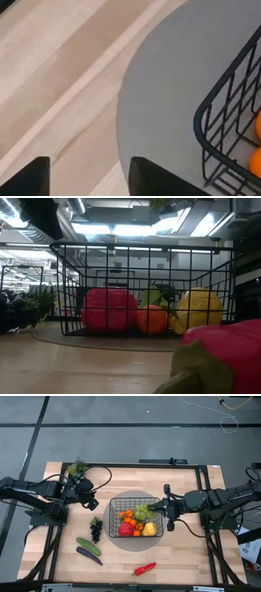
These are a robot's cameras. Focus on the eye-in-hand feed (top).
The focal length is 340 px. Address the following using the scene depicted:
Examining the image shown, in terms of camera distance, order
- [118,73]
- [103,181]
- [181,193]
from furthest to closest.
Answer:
[118,73] → [103,181] → [181,193]

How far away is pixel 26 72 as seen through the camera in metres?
0.40

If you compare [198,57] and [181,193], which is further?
[198,57]

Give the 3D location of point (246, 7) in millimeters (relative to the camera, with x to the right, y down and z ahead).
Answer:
(132, -105, 444)

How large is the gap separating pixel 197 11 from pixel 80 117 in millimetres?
194

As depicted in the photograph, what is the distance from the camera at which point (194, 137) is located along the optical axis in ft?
1.20

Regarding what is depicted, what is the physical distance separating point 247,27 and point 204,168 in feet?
0.62

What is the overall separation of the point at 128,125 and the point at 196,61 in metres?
0.11

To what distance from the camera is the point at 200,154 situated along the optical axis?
0.36 m

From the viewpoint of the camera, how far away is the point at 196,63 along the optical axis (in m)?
0.41

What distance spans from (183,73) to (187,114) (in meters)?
0.05

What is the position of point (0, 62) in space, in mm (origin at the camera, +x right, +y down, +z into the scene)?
(-160, -45, 404)

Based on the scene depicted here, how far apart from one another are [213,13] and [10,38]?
25.0cm

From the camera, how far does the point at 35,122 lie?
367 mm

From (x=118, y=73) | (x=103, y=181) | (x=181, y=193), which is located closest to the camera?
(x=181, y=193)

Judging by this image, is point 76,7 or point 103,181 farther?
point 76,7

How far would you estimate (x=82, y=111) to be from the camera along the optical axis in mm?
377

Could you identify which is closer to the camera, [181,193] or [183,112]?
[181,193]

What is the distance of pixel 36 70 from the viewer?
400 mm

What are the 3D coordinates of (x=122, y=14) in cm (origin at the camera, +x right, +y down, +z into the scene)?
(-1.2, -10.4, 44.1)

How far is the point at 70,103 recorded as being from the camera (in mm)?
380

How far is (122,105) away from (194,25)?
0.13 metres

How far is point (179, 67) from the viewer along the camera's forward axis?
0.40 m
